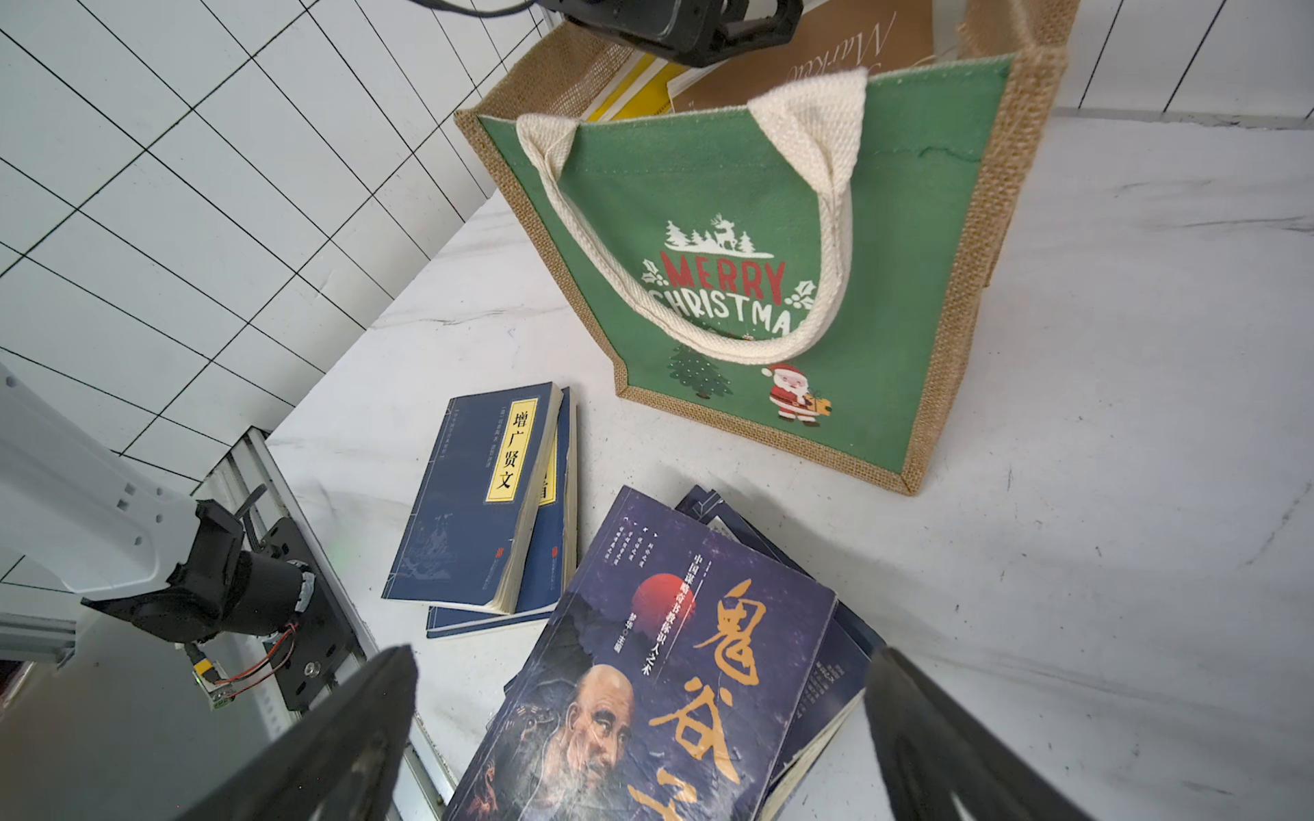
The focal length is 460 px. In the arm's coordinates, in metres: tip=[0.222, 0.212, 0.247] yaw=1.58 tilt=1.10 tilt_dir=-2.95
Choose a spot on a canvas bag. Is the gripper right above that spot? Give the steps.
Canvas bag: pixel (768, 246)
Spot straight below the gripper: (750, 718)
Offset right in the picture ≈ 0.045 m
Offset up in the picture ≈ 0.169 m
Picture right, in the arm's axes = (cos(yaw), sin(yaw)) = (cos(1.58), sin(1.58)) = (-0.009, 1.000)
Picture up, in the arm's axes = (-sin(yaw), cos(yaw)) = (-1.000, -0.009)
Move = offset right * picture right + offset up * picture up = 0.045 * (-0.009, 1.000) + 0.169 * (-1.000, -0.009) = (-0.169, 0.043) m
Target = tip + move = (0.222, 0.212) + (-0.169, 0.043) = (0.053, 0.255) m
Distance to move = sqrt((-0.169)^2 + 0.043^2) = 0.174 m
Lined up (within 0.02 m)? 0.174 >= 0.02, so no
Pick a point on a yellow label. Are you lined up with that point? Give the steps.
Yellow label: pixel (508, 466)
Spot straight below the gripper: (750, 718)
Offset right in the picture ≈ -0.190 m
Offset up in the picture ≈ 0.175 m
Picture right, in the arm's axes = (cos(yaw), sin(yaw)) = (cos(1.58), sin(1.58)) = (-0.009, 1.000)
Picture up, in the arm's axes = (-sin(yaw), cos(yaw)) = (-1.000, -0.009)
Move = offset right * picture right + offset up * picture up = -0.190 * (-0.009, 1.000) + 0.175 * (-1.000, -0.009) = (-0.173, -0.192) m
Target = tip + move = (0.222, 0.212) + (-0.173, -0.192) = (0.049, 0.020) m
Distance to move = sqrt((-0.173)^2 + (-0.192)^2) = 0.258 m
Lined up (within 0.02 m)? 0.258 >= 0.02, so no
